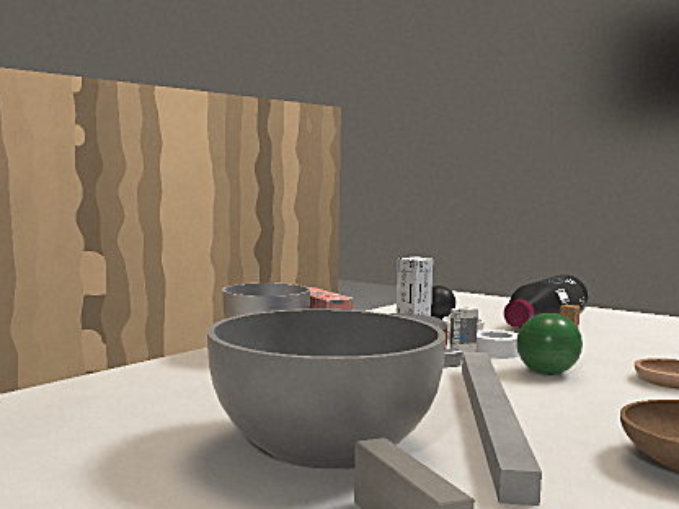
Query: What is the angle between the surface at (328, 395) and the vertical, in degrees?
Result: about 6°
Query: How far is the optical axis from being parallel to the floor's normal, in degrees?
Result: about 84°
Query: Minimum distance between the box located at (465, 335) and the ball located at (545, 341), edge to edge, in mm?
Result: about 47 millimeters
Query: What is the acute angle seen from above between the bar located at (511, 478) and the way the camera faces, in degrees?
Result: about 5°
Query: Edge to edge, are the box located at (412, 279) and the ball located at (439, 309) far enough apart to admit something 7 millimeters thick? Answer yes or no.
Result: yes
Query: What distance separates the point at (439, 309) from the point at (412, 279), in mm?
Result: about 68 millimeters
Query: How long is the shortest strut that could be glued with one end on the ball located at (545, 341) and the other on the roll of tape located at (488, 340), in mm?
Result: about 33 millimeters
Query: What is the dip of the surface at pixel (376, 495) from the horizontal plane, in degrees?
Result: about 90°
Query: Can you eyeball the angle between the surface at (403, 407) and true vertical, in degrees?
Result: about 15°
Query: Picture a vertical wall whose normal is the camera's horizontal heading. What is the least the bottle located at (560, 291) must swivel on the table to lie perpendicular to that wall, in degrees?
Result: about 35°
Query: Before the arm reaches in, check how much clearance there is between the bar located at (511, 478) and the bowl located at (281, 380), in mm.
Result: about 39 millimeters
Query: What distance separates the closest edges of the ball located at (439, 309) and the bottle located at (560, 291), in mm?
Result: about 72 millimeters
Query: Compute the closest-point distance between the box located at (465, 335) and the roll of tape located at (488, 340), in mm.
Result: about 11 millimeters
